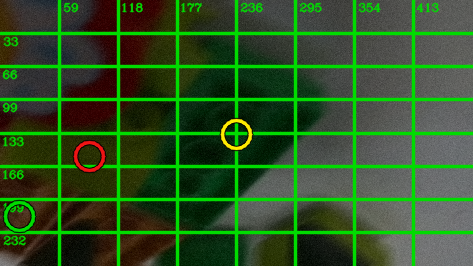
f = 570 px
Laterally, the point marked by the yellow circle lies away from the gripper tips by 1.2 cm to the right.
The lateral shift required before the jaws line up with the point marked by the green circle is 5.9 cm to the left.
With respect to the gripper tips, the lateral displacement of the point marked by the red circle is 2.2 cm to the left.
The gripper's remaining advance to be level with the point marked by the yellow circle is 1.3 cm.
